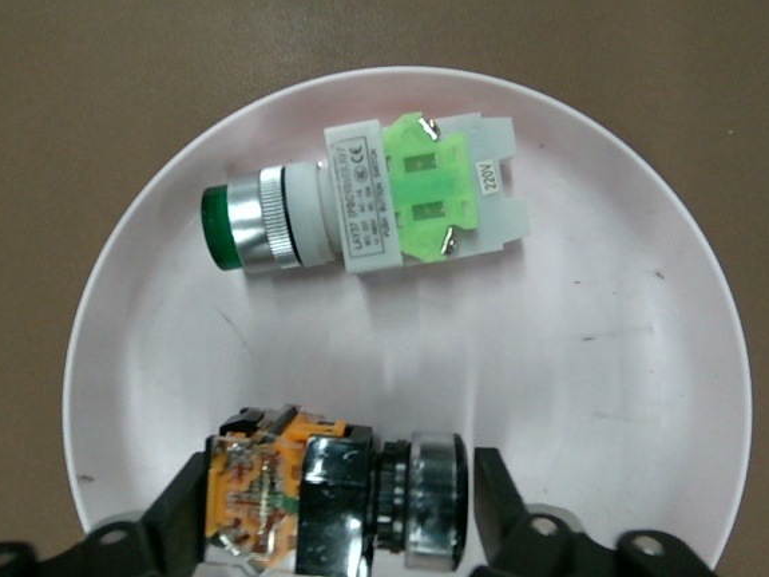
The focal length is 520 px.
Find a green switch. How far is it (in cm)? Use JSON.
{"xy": [365, 206], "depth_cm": 12.7}
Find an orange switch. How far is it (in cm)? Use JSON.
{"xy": [331, 502], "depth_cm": 12.3}
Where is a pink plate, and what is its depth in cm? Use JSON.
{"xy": [617, 387], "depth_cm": 15.5}
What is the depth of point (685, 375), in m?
0.149
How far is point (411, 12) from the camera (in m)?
0.155
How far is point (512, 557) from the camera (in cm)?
9.8
